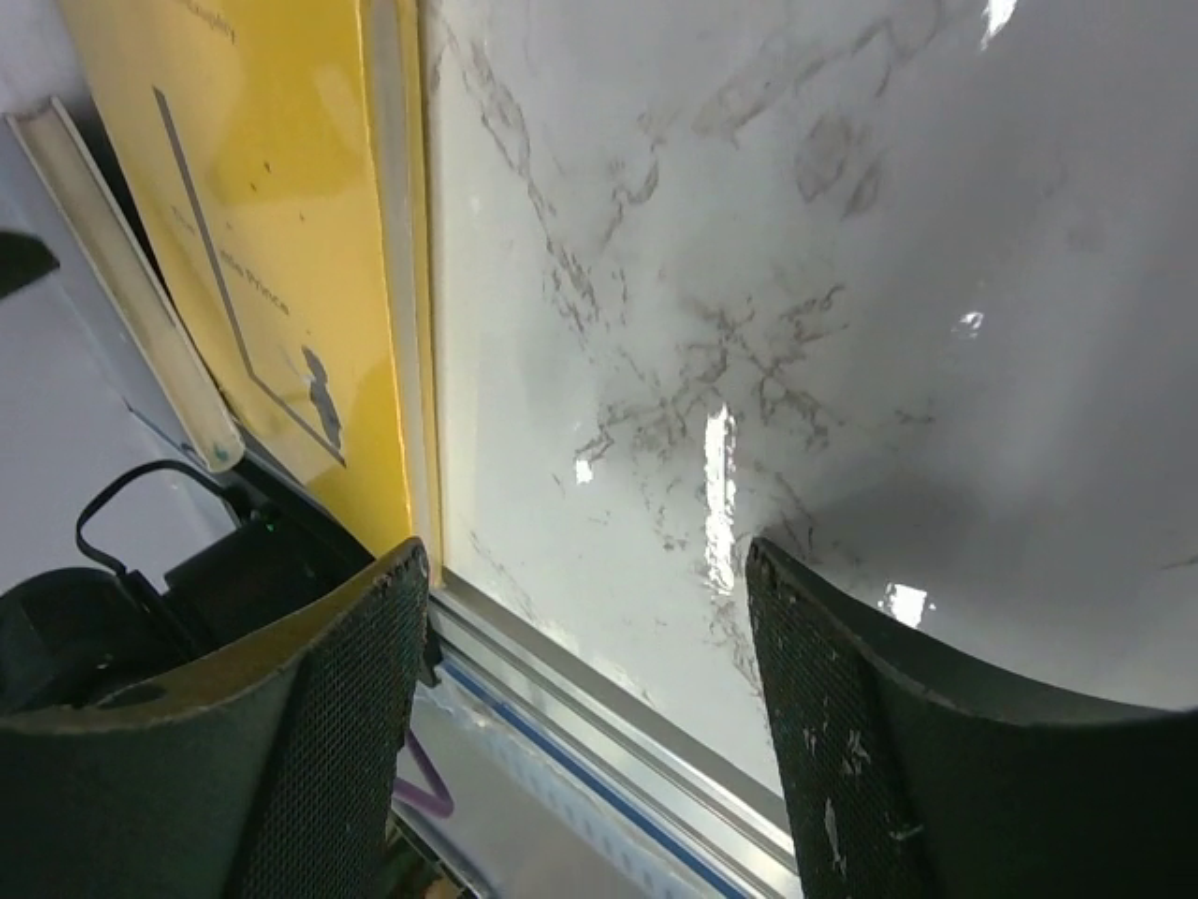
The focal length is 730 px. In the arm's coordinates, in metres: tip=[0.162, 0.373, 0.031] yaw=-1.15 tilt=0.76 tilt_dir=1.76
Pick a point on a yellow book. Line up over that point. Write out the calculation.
Yellow book: pixel (264, 117)
Spot straight below the gripper: (658, 493)
Error right in the image ≈ -0.099 m
Error up in the image ≈ 0.064 m
Image right, in the arm's axes = (cos(yaw), sin(yaw)) = (cos(-1.15), sin(-1.15)) = (0.408, -0.913)
Image up, in the arm's axes = (-sin(yaw), cos(yaw)) = (0.913, 0.408)
Move = error right · image right + error up · image up = -0.099 · (0.408, -0.913) + 0.064 · (0.913, 0.408) = (0.018, 0.116) m
New position = tip + move = (0.162, 0.373) + (0.018, 0.116) = (0.180, 0.489) m
Distance to move = √(0.018² + 0.116²) = 0.117 m
Lined up to begin with (within 0.02 m)? 0.117 ≥ 0.02, so no
